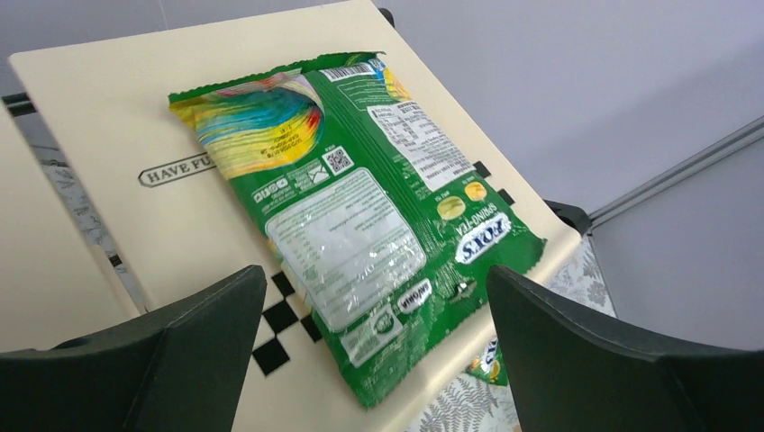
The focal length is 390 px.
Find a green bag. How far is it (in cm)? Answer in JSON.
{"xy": [388, 227], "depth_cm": 19.1}
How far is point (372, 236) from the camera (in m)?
0.187
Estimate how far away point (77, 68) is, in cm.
19.1
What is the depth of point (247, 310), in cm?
12.5
